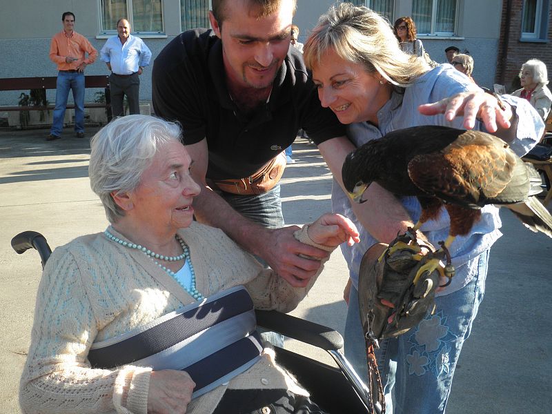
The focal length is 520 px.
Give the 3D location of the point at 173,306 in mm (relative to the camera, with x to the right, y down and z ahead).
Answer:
(-374, 361, 1913)

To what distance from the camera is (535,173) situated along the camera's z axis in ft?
6.27

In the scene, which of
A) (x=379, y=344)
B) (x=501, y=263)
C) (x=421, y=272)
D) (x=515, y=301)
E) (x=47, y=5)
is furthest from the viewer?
(x=47, y=5)

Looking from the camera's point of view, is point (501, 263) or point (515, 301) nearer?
point (515, 301)

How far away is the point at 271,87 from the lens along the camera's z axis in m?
2.46

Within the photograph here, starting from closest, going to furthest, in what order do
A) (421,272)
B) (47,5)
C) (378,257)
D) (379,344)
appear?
(421,272), (378,257), (379,344), (47,5)

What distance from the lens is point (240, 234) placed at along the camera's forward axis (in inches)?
90.0

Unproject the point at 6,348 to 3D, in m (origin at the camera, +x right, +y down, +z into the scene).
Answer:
(-1.71, 0.90, 3.33)

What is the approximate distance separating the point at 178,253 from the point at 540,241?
4.61 m

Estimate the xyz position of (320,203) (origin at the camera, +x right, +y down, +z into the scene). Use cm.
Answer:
(56, -4, 661)

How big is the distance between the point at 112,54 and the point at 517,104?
408 inches

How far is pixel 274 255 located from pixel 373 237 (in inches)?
16.0

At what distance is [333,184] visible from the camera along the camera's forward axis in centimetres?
248

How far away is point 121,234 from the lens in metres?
2.01

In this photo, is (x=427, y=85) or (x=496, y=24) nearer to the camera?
(x=427, y=85)

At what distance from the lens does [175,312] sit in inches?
74.1

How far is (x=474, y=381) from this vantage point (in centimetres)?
320

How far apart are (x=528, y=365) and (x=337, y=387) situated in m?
1.87

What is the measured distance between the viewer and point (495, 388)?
10.3 ft

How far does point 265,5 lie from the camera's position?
2127 millimetres

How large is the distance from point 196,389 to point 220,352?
0.52 ft

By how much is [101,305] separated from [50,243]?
3.69m

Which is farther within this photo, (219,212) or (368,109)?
(219,212)
